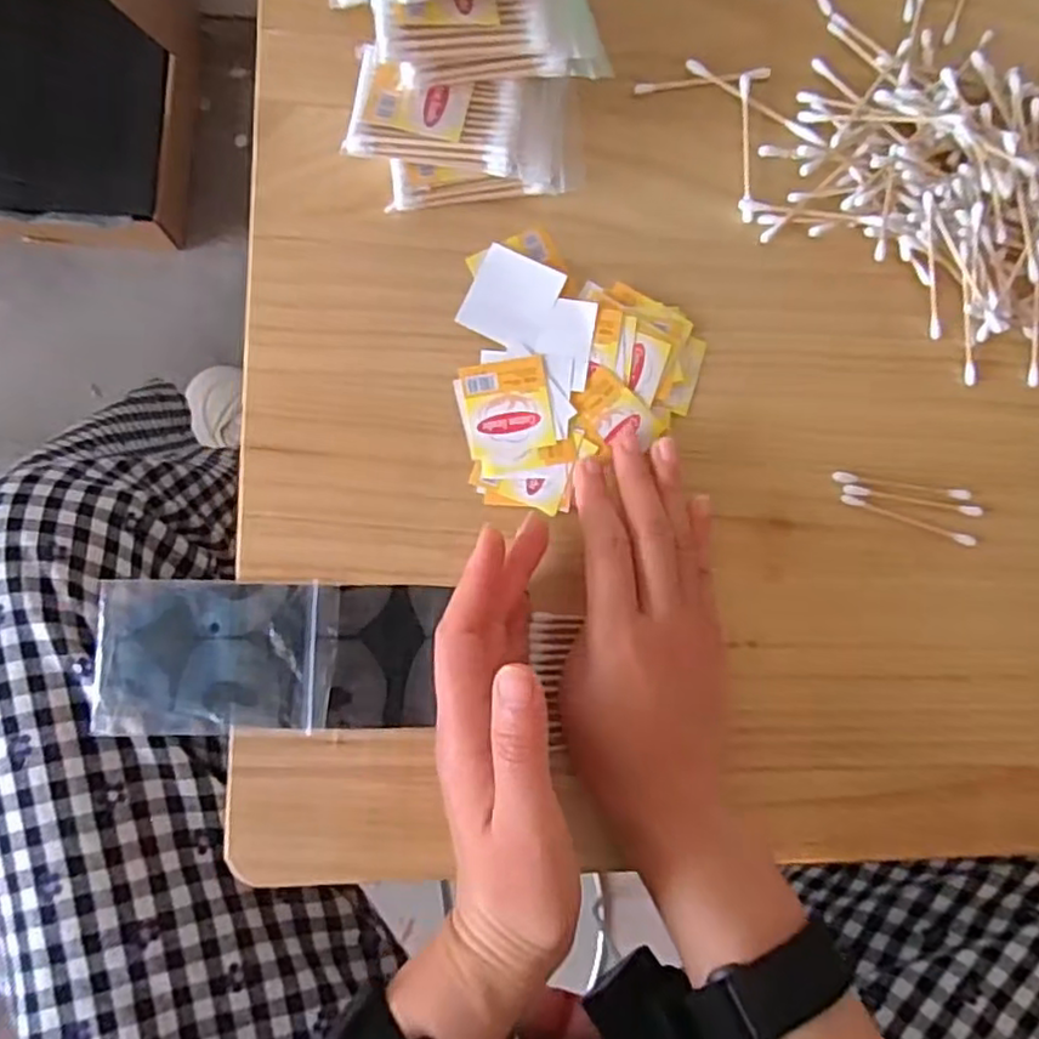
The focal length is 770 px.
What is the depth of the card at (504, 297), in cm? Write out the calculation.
Endpoints: (529, 257), (491, 341)
Actual size: about 4.3 cm
Size in pixels = sqrt((529 - 491)^2 + (341 - 257)^2) = 92 px
Depth = focal length * actual size / size in pixels = 770 * 4.3 / 92 = 36.0 cm
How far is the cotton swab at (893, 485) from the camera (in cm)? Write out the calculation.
Endpoints: (830, 479), (971, 500)
Actual size: about 7.0 cm
Size in pixels = sqrt((971 - 830)^2 + (500 - 479)^2) = 143 px
Depth = focal length * actual size / size in pixels = 770 * 7.0 / 143 = 37.7 cm
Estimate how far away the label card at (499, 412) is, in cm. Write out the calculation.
Endpoints: (488, 361), (513, 465)
Actual size: about 4.9 cm
Size in pixels = sqrt((513 - 488)^2 + (465 - 361)^2) = 107 px
Depth = focal length * actual size / size in pixels = 770 * 4.9 / 107 = 35.3 cm
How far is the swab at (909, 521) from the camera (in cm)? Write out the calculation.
Endpoints: (840, 498), (977, 544)
Actual size: about 6.9 cm
Size in pixels = sqrt((977 - 840)^2 + (544 - 498)^2) = 145 px
Depth = focal length * actual size / size in pixels = 770 * 6.9 / 145 = 36.6 cm
